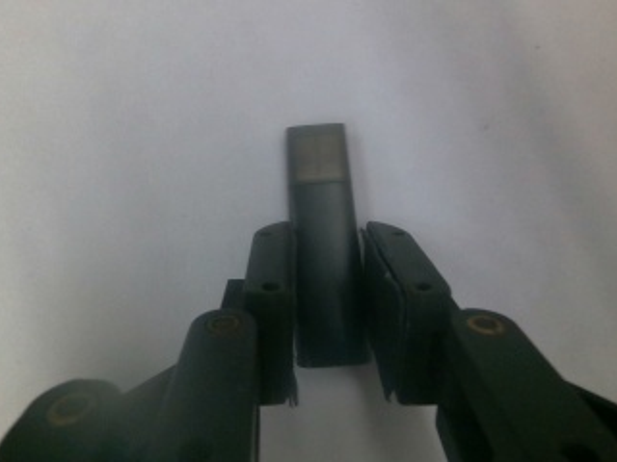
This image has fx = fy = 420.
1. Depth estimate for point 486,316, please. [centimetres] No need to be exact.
7cm
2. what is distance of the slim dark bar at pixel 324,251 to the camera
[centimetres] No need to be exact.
9cm
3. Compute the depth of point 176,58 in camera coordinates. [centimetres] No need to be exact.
12cm
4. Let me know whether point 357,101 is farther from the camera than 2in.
yes
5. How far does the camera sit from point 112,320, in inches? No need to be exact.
4in
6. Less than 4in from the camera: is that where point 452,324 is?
yes
